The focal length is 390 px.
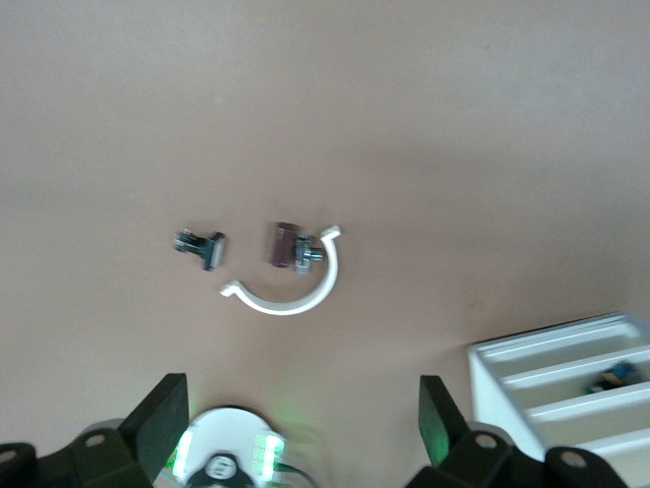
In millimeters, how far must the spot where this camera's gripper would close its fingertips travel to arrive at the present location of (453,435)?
69

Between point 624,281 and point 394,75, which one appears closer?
point 394,75

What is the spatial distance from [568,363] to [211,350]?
56.9 centimetres

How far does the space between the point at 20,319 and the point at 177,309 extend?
0.785 ft

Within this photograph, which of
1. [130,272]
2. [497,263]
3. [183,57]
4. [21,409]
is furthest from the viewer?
[21,409]

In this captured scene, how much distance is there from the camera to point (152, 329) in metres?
0.626

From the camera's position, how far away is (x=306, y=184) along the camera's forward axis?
55.3 cm

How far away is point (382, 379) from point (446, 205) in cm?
32.6

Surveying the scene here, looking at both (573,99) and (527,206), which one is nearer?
(573,99)

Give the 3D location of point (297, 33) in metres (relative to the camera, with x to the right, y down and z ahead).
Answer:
(-0.038, -0.264, 0.480)

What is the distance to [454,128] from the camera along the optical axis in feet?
1.764

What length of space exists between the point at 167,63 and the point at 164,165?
127 mm

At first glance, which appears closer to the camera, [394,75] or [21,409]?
[394,75]

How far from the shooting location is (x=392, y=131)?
534 mm

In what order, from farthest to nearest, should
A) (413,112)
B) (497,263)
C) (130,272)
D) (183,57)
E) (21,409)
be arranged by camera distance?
(21,409)
(497,263)
(130,272)
(413,112)
(183,57)

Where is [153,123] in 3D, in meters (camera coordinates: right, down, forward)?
(-0.226, -0.162, 0.508)

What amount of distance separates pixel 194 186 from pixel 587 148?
1.841 ft

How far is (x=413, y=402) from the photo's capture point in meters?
0.721

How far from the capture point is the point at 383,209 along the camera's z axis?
57.5 centimetres

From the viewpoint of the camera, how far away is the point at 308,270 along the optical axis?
603 mm

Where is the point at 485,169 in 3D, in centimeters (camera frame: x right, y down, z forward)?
(22.6, -11.3, 56.2)

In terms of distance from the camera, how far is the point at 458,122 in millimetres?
535

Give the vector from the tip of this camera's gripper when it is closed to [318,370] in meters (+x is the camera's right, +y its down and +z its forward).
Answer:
(-0.007, 0.148, 0.514)

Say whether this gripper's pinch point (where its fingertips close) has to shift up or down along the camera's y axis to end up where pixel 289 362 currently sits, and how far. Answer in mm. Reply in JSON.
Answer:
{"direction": "down", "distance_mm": 131}

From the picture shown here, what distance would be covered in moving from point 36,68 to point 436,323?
2.174 feet

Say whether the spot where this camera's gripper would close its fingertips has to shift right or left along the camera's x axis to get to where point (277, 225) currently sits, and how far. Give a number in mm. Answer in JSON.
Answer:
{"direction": "left", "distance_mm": 63}

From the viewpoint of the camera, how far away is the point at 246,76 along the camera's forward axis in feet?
1.624
